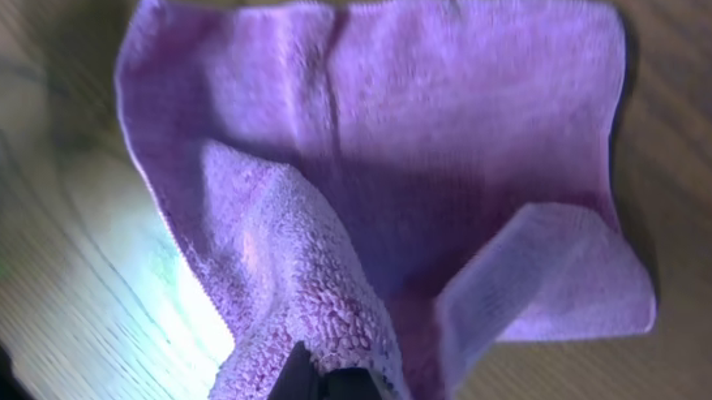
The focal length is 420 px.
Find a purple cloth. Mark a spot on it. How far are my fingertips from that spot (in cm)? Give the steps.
Where the fingertips would meet: at (314, 371), depth ~ 9.5 cm
Purple cloth: at (367, 138), depth ~ 22.7 cm
Ahead = object depth - fingertip depth = 22.7 - 9.5 = 13.2 cm
Right of the fingertips ~ 2.8 cm
Down from the fingertips ~ -7.6 cm
Distance = sqrt(ahead**2 + right**2 + down**2) = sqrt(13.2**2 + 2.8**2 + (-7.6)**2) = 15.5 cm
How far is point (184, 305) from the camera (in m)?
0.278
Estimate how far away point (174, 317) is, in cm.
28.0
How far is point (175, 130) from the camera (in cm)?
23.3
